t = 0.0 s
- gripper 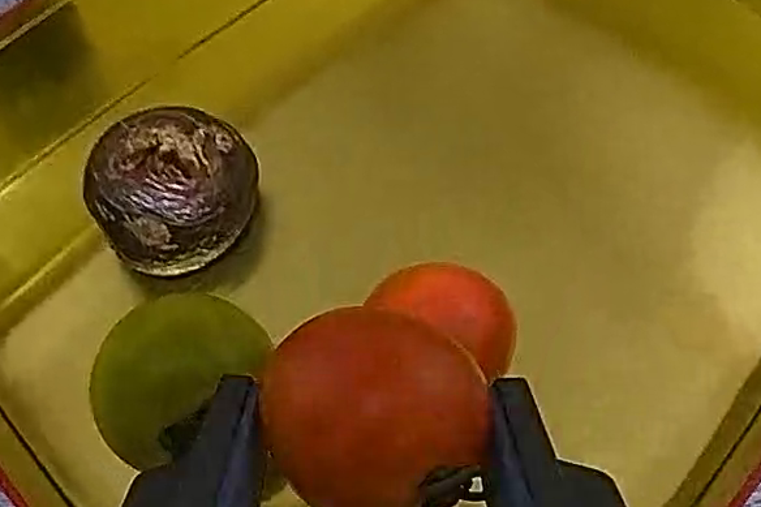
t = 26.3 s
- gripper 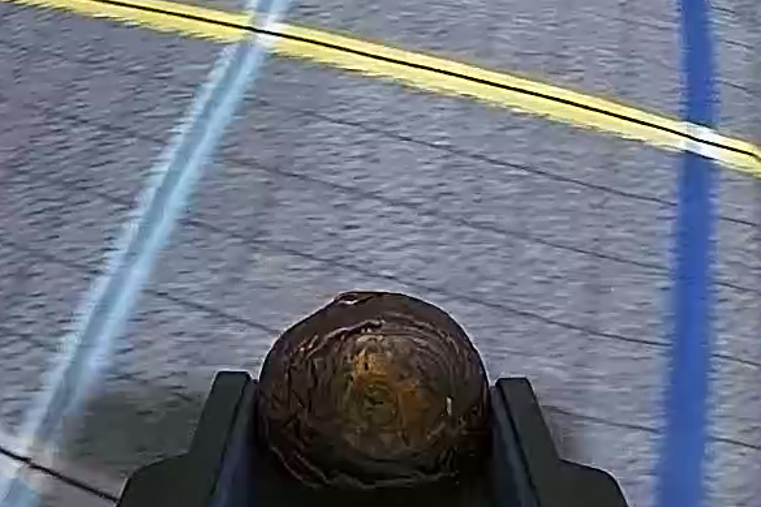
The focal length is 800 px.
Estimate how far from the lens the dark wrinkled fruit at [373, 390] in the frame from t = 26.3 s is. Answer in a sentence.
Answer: The photo places the dark wrinkled fruit at [373, 390] in the frame from t = 26.3 s at a depth of 4.2 in.
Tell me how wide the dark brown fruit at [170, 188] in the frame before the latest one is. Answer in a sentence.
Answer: The span of the dark brown fruit at [170, 188] in the frame before the latest one from edge to edge is 1.5 in.
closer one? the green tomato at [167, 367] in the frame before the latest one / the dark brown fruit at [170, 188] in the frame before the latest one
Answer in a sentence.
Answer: Depth-wise, of the green tomato at [167, 367] in the frame before the latest one and the dark brown fruit at [170, 188] in the frame before the latest one, the nearer is the green tomato.
